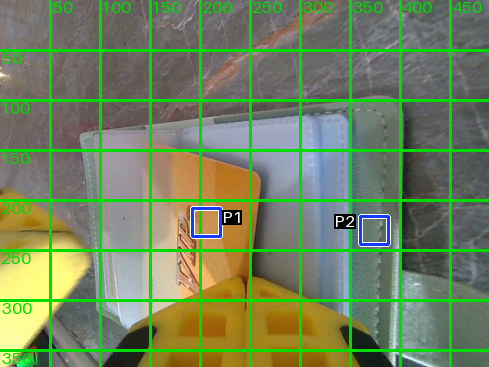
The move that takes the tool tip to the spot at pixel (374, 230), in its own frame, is 3.2 centimetres right, 2.8 centimetres up and 0.6 centimetres back.
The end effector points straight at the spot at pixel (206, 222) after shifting 1.4 centimetres left and 1.7 centimetres up.
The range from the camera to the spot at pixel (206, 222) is 9.8 centimetres.
